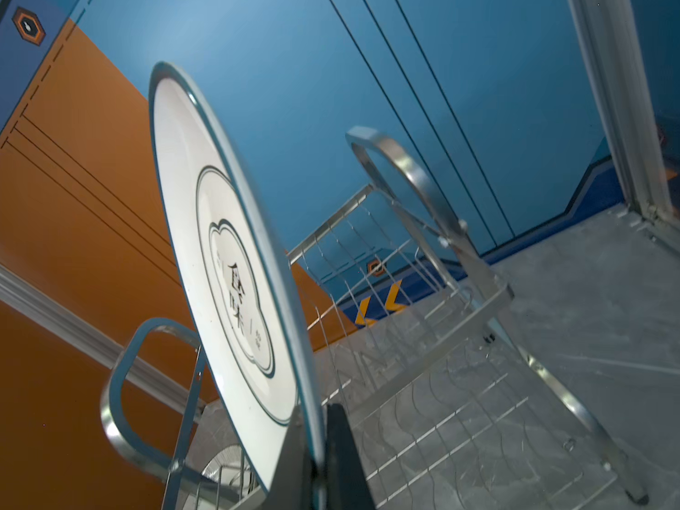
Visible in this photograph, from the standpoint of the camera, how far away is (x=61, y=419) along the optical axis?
27.79 inches

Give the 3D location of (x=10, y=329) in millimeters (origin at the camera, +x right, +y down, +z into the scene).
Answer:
(-774, 164, 692)

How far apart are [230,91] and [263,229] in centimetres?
50.9

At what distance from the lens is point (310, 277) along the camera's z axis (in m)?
0.70

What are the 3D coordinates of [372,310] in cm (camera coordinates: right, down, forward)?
(7.5, 12.2, 74.4)

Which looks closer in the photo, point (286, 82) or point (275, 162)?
point (286, 82)

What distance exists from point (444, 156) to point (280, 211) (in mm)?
318

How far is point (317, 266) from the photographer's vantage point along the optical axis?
2.244 feet

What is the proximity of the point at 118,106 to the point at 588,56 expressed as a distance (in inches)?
28.98

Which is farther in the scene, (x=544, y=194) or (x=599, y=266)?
(x=544, y=194)

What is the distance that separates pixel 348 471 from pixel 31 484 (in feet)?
3.11

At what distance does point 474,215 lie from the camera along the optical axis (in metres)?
0.60

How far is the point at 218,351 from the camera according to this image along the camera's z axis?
203 mm

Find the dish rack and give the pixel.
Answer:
[442,397]

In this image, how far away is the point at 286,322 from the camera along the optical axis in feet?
0.23

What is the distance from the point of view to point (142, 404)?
0.86 meters

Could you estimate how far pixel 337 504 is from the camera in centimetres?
6.2
